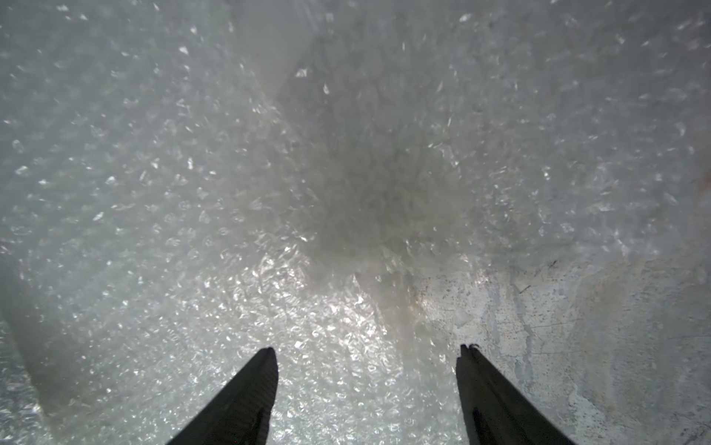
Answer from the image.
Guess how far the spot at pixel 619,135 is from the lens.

~10.0 centimetres.

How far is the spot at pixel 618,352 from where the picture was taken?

~12.0 centimetres.

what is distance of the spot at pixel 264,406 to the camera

~8.6 centimetres.

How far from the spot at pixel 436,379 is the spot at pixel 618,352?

~8.8 centimetres.

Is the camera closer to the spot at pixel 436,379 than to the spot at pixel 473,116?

No.

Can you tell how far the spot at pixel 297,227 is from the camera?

~12.2 centimetres.

